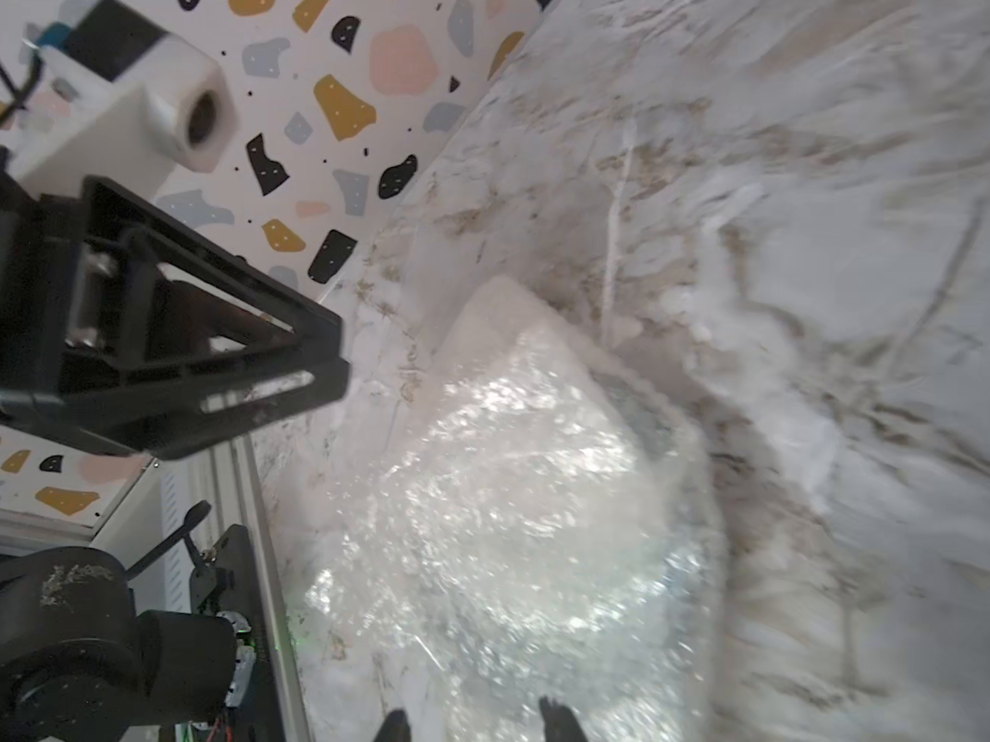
How far must the fingertips go to be at the bubble wrap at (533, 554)?
1. 121 millimeters 2. 584 millimeters 3. 266 millimeters
Answer: 1
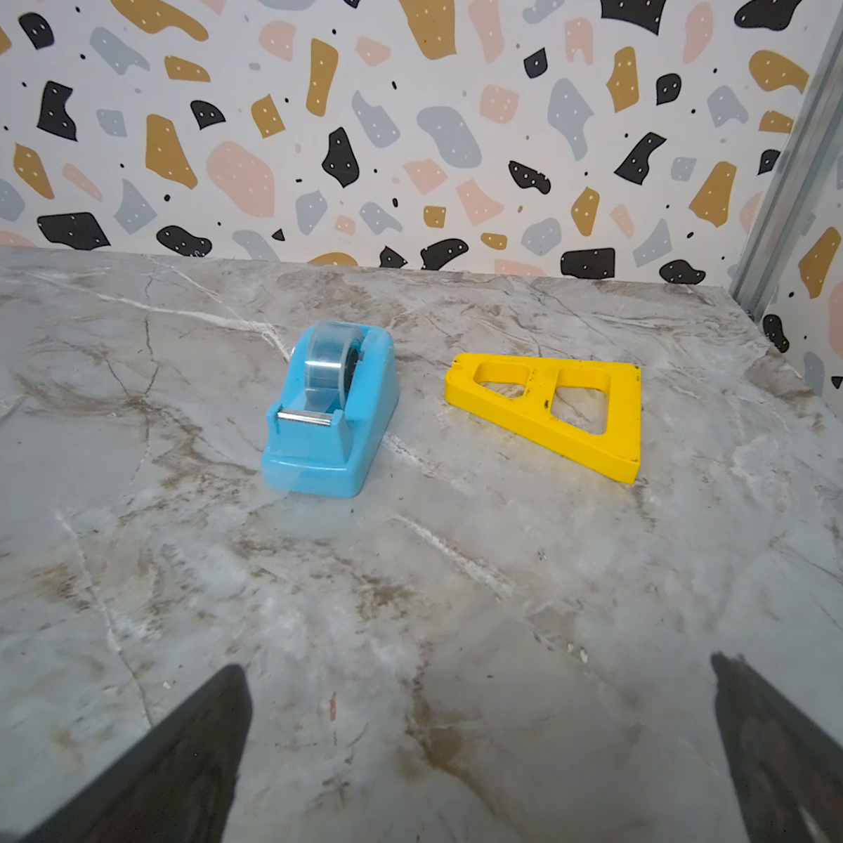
How far must the fingertips go to be at the blue tape dispenser?
1. 157 millimeters 2. 72 millimeters
Answer: 1
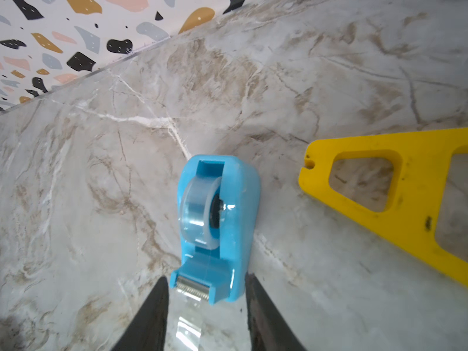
How far must the fingertips go to be at the blue tape dispenser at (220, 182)?
1. 135 millimeters 2. 60 millimeters 3. 40 millimeters 4. 90 millimeters
Answer: 2
